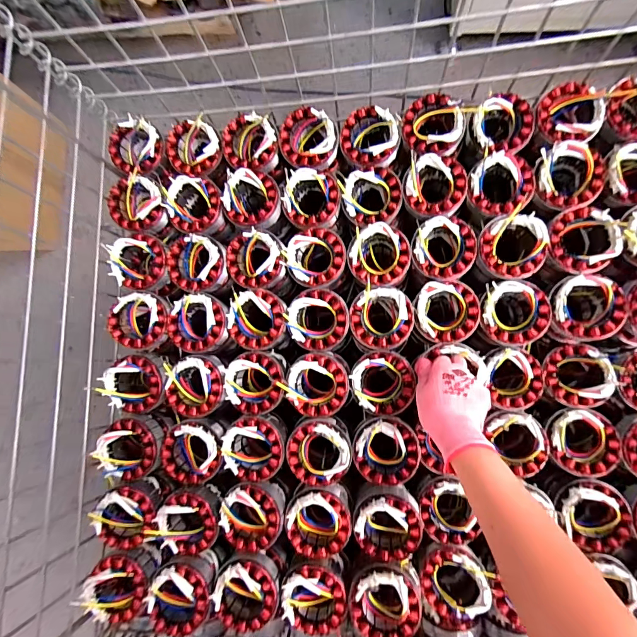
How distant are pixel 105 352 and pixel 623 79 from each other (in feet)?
2.677

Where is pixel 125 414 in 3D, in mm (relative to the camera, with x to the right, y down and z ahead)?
(-278, 138, 528)

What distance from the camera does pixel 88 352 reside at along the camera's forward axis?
50.1 centimetres

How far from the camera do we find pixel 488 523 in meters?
0.320

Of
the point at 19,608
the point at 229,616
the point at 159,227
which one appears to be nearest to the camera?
the point at 19,608

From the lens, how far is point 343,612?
1.502ft

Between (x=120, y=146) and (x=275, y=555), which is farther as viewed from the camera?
(x=120, y=146)

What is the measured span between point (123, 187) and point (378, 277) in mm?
407

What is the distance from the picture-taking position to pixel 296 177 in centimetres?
52.8

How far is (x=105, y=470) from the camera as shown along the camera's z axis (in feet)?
1.633

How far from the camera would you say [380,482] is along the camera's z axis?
48.0cm

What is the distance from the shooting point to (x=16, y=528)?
0.392 meters

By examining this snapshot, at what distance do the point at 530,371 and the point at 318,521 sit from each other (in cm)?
37.5

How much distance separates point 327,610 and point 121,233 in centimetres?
60.7

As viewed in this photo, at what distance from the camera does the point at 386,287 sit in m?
0.506

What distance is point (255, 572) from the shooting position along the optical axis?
466mm

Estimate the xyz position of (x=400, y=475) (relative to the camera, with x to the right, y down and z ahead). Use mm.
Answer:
(107, 205, 476)

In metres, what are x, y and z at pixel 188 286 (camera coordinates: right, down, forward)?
(-0.192, -0.048, 0.541)

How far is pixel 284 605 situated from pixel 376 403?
27.5 centimetres

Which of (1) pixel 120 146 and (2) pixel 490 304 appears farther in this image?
(1) pixel 120 146

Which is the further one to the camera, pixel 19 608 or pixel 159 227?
pixel 159 227

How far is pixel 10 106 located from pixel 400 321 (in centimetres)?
51.7

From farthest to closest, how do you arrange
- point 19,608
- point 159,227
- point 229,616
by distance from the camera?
point 159,227, point 229,616, point 19,608
